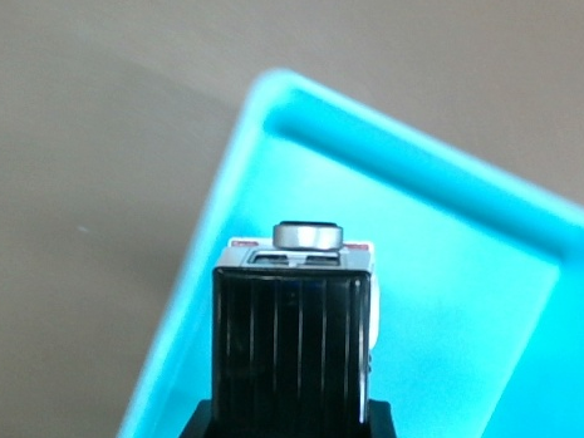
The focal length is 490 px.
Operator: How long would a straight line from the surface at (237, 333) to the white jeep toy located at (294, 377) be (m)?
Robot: 0.020 metres.
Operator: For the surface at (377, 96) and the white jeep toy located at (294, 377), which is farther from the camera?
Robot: The surface at (377, 96).
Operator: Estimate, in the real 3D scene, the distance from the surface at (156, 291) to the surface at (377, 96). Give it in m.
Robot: 0.190 metres.
